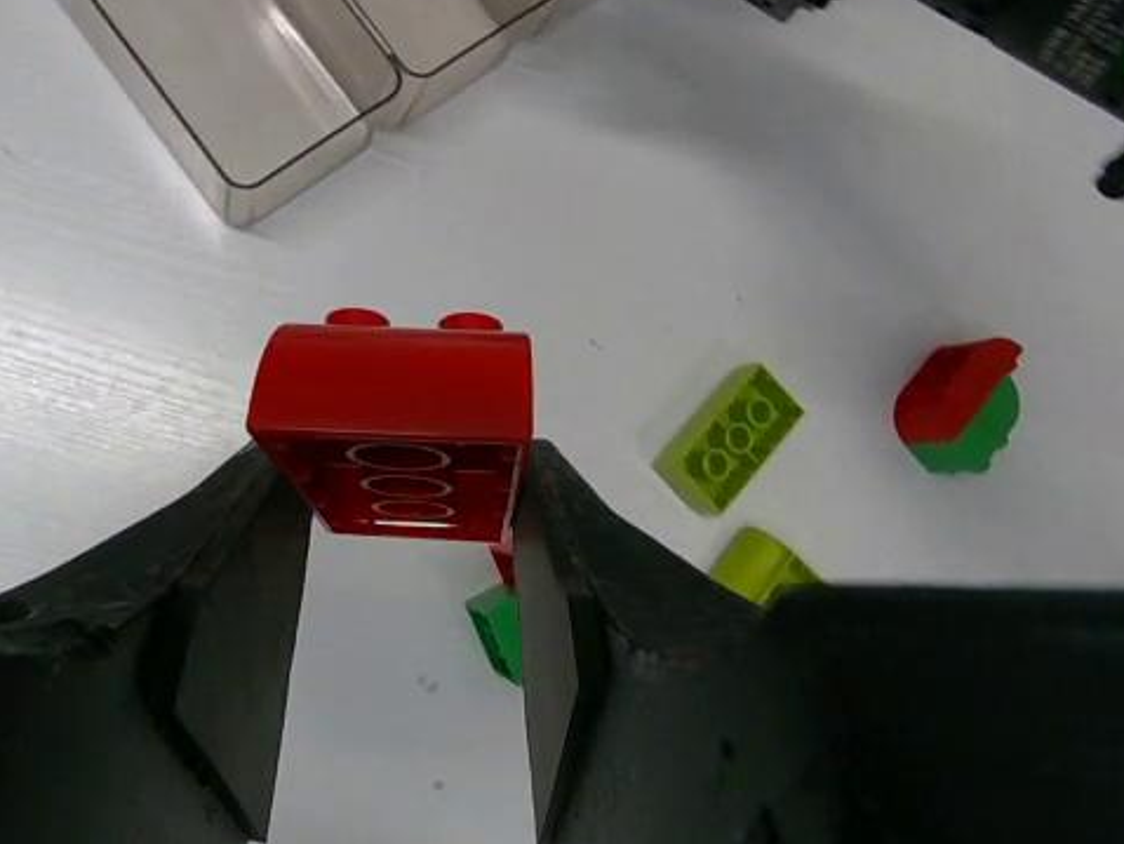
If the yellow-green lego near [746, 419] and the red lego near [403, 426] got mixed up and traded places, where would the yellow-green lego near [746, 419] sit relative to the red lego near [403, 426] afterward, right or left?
left

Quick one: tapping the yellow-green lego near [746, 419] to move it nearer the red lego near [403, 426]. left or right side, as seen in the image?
right

